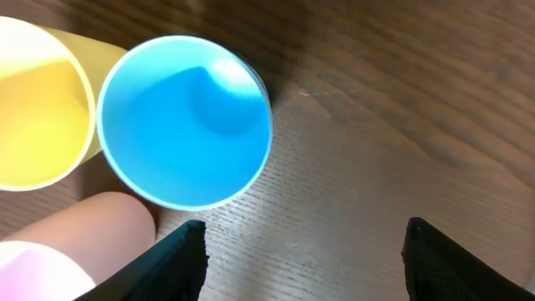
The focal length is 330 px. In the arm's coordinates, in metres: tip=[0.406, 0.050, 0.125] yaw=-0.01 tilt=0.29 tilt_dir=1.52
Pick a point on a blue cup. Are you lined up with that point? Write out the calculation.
Blue cup: pixel (184, 123)
Going straight down, the gripper lands at: (294, 134)
Error right in the image ≈ -0.069 m
Error up in the image ≈ 0.011 m
Image right, in the arm's axes = (cos(yaw), sin(yaw)) = (cos(-0.01), sin(-0.01)) = (1.000, -0.010)
Image up, in the arm's axes = (-sin(yaw), cos(yaw)) = (0.010, 1.000)
Move = error right × image right + error up × image up = -0.069 × (1.000, -0.010) + 0.011 × (0.010, 1.000) = (-0.069, 0.012) m
Goal = tip + move = (0.406, 0.050) + (-0.069, 0.012) = (0.337, 0.062) m
Length of the move = √((-0.069)² + 0.012²) = 0.070 m
Lined up (within 0.02 m)? 0.070 ≥ 0.02, so no
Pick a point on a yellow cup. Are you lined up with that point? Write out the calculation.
Yellow cup: pixel (23, 103)
Going straight down, the gripper lands at: (294, 134)
Error right in the image ≈ -0.148 m
Error up in the image ≈ 0.027 m
Image right, in the arm's axes = (cos(yaw), sin(yaw)) = (cos(-0.01), sin(-0.01)) = (1.000, -0.010)
Image up, in the arm's axes = (-sin(yaw), cos(yaw)) = (0.010, 1.000)
Move = error right × image right + error up × image up = -0.148 × (1.000, -0.010) + 0.027 × (0.010, 1.000) = (-0.148, 0.028) m
Goal = tip + move = (0.406, 0.050) + (-0.148, 0.028) = (0.258, 0.078) m
Length of the move = √((-0.148)² + 0.028²) = 0.151 m
Lined up (within 0.02 m)? 0.151 ≥ 0.02, so no
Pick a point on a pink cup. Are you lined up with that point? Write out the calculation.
Pink cup: pixel (69, 239)
Going straight down, the gripper lands at: (294, 134)
Error right in the image ≈ -0.116 m
Error up in the image ≈ -0.040 m
Image right, in the arm's axes = (cos(yaw), sin(yaw)) = (cos(-0.01), sin(-0.01)) = (1.000, -0.010)
Image up, in the arm's axes = (-sin(yaw), cos(yaw)) = (0.010, 1.000)
Move = error right × image right + error up × image up = -0.116 × (1.000, -0.010) + (-0.040) × (0.010, 1.000) = (-0.116, -0.039) m
Goal = tip + move = (0.406, 0.050) + (-0.116, -0.039) = (0.290, 0.011) m
Length of the move = √((-0.116)² + (-0.039)²) = 0.122 m
Lined up (within 0.02 m)? 0.122 ≥ 0.02, so no
